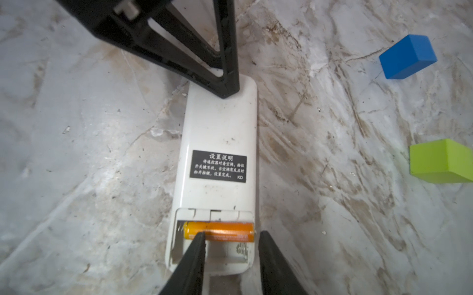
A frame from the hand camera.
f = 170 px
- Would the battery seen at <222, 231> have a bigger row number than the blue cube seen at <411, 54> in an image array where row 0 is the top?
1) yes
2) no
- 1
- If this photo were rotated a quarter turn counterclockwise, would the blue cube seen at <411, 54> end up below or above the battery seen at <222, 231>?
1) below
2) above
- 2
- Holding the blue cube seen at <411, 54> still, which way must the gripper be shifted, left or right as the camera sees it, to end up at the blue cube seen at <411, 54>?
1) right
2) left
- 1
